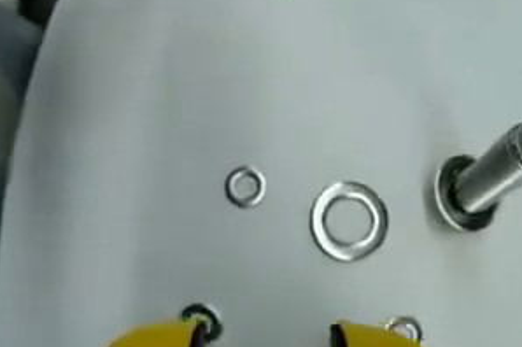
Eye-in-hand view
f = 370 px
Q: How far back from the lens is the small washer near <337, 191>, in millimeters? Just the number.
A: 167
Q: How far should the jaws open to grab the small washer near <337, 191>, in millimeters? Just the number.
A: 35
